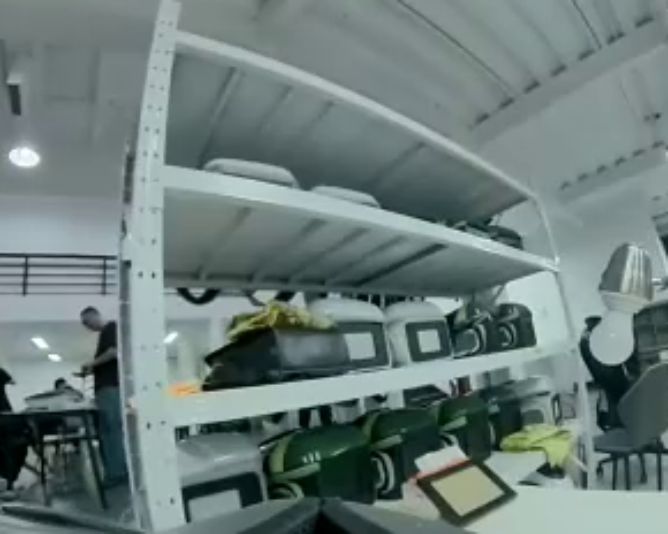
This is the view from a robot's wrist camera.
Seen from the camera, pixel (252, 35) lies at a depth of 1709 mm.
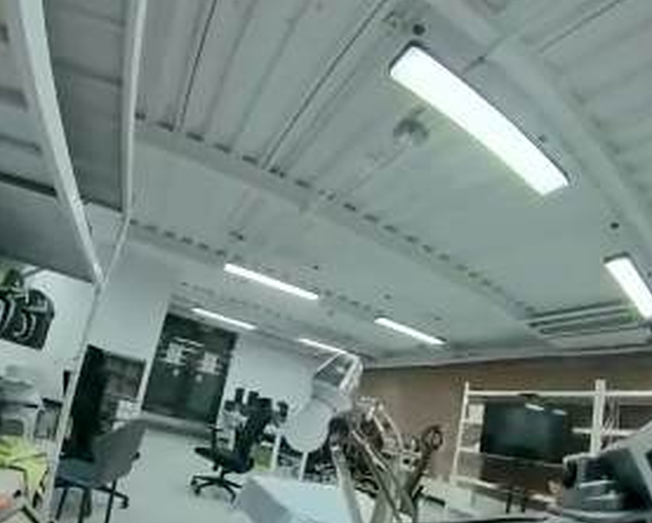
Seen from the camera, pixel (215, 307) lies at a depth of 4591 mm.
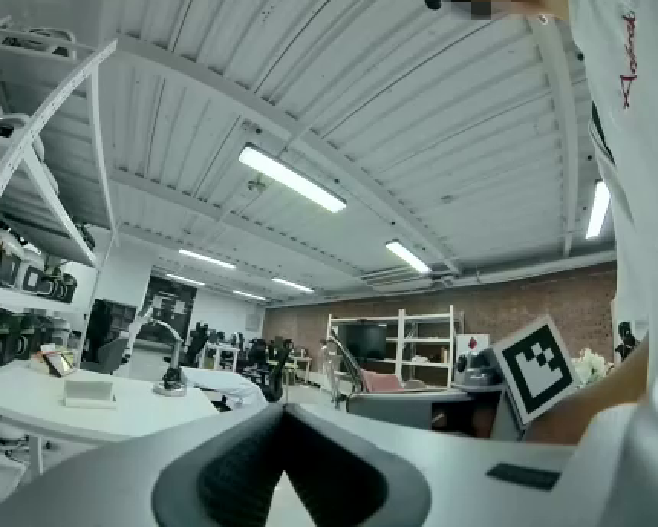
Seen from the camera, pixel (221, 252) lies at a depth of 4716 mm.
